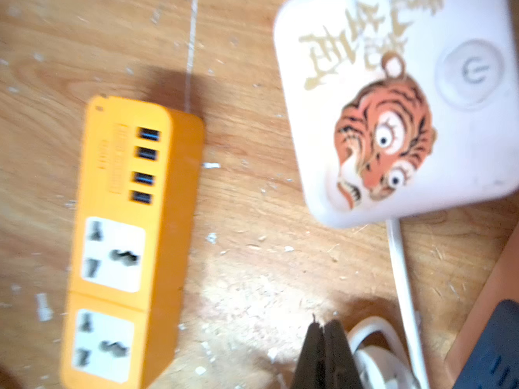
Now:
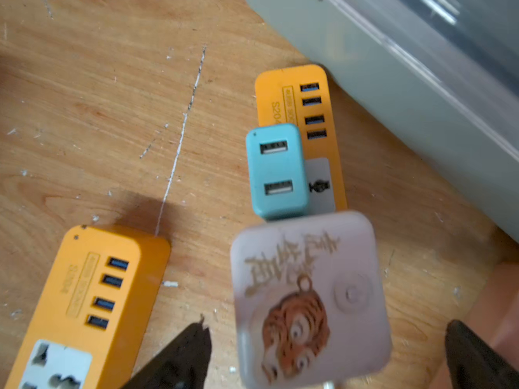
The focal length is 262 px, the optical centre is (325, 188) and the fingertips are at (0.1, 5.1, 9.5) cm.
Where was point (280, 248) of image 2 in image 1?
[351, 14]
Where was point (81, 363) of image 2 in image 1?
[135, 238]
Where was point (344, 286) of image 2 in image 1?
[460, 62]
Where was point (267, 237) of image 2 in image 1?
[329, 1]
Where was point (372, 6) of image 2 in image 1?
out of view
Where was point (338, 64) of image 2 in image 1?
out of view
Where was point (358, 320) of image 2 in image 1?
[482, 113]
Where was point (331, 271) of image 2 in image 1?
[436, 42]
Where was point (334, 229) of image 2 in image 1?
out of view
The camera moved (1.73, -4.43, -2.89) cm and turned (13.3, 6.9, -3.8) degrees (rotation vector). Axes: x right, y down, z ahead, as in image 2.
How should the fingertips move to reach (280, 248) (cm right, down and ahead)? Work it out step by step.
Match in image 1: (351, 14)
Lens distortion: small
With the camera's turn undone = (351, 14) rotated by (-13.3, -6.9, 3.8) degrees = (326, 93)
Shift in y = 93 − 248 = -155 px
Pixels from centre = 93 − 188 = -95 px
Depth = (focal length × move down − pixels from centre × move ahead) ÷ shift = (262 × (-4.43) − (-95) × (-2.89)) ÷ (-155) = (-1160.66 − 274.55) ÷ (-155) = -1435.21 ÷ (-155) = 9.3 cm
Right of the camera = (x − centre x) × depth ÷ focal length = (280 − 325) × 9.3 ÷ 262 = -1.6 cm
Down from the camera = (y − centre y) × depth ÷ focal length = (248 − 188) × 9.3 ÷ 262 = 2.1 cm
Offset = (right, down, depth) − fingertips = (-1.6, 2.1, 9.3) − (0.1, 5.1, 9.5) = (-1.7, -3.0, -0.2) cm
Between the fingers? no
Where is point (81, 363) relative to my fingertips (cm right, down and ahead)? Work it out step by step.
Match in image 1: (135, 238)
Lens distortion: small, but non-square pixels can throw off triangulation
Estimated depth ≈ 14.8 cm
Right of the camera ≈ -13.9 cm
Down from the camera ≈ 9.3 cm
Offset = (right, down, depth) − fingertips = (-13.9, 9.3, 14.8) − (0.1, 5.1, 9.5) = (-14.0, 4.2, 5.3) cm
Between the fingers? no
